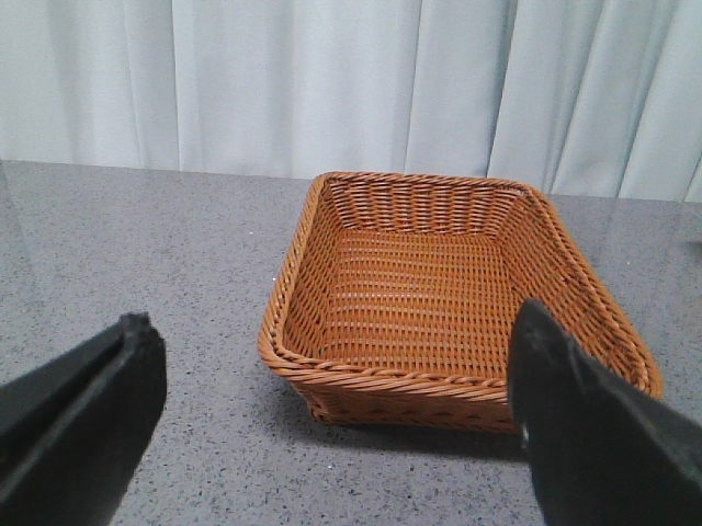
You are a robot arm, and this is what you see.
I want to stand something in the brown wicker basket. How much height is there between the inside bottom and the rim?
5.7 centimetres.
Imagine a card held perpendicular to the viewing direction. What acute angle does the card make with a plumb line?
29°.
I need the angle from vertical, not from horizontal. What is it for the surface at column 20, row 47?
1°.
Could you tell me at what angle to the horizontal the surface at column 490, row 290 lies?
1°.
